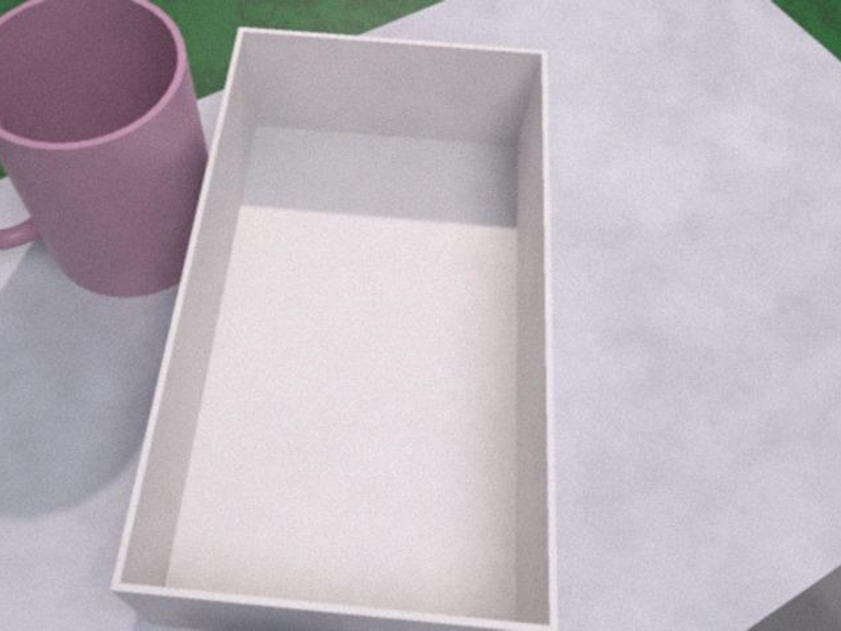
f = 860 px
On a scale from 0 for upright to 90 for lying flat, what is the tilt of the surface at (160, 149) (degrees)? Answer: Approx. 0 deg.
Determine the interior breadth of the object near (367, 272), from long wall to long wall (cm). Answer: Approx. 14cm.
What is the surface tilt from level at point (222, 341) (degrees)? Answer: Approx. 0 deg.
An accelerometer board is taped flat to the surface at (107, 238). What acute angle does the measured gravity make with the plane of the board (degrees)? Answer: Approx. 0 deg.
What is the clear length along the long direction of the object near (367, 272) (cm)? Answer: Approx. 26cm.
